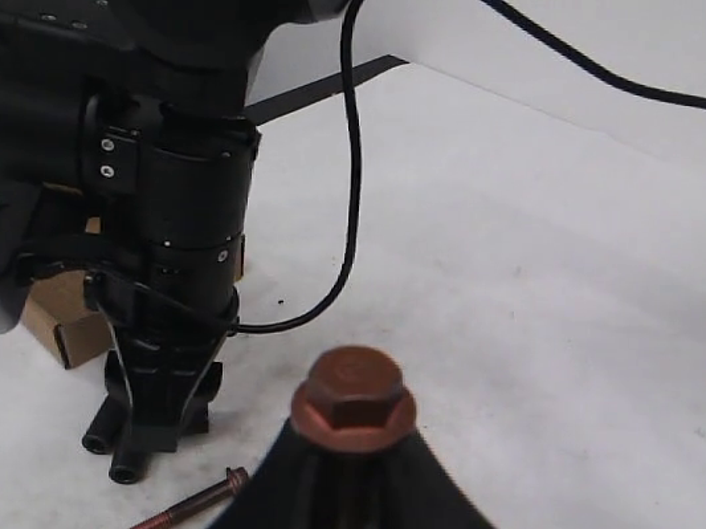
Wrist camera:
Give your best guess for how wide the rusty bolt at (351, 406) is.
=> 0.7 in
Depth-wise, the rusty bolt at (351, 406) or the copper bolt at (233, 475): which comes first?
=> The rusty bolt
